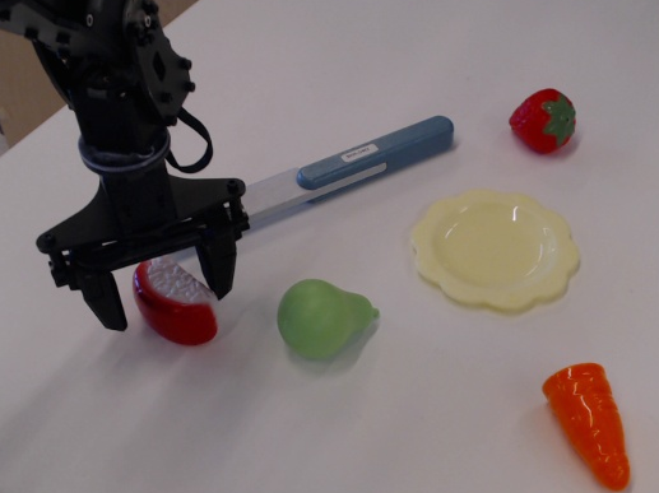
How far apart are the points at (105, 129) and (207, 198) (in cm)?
7.2
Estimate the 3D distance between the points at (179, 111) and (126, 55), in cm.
5.3
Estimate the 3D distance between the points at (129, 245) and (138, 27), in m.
0.131
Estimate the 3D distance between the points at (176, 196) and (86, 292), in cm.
6.5
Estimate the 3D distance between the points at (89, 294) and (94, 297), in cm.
0.3
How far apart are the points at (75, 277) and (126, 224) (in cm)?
4.3
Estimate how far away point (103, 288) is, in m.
0.383
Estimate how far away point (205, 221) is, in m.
0.402
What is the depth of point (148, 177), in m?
0.351
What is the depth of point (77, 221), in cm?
37.6
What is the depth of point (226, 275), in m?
0.416
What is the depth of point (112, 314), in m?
0.400
